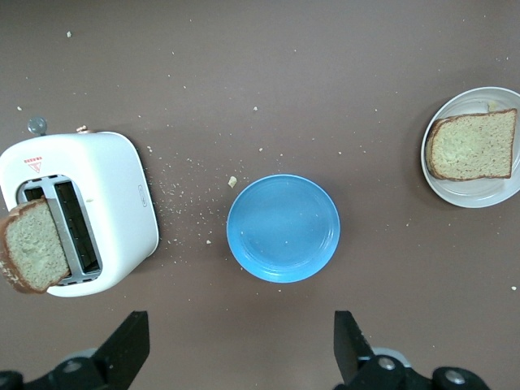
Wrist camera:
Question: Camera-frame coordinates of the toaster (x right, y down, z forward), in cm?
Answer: (-22.2, -3.0, 40.2)

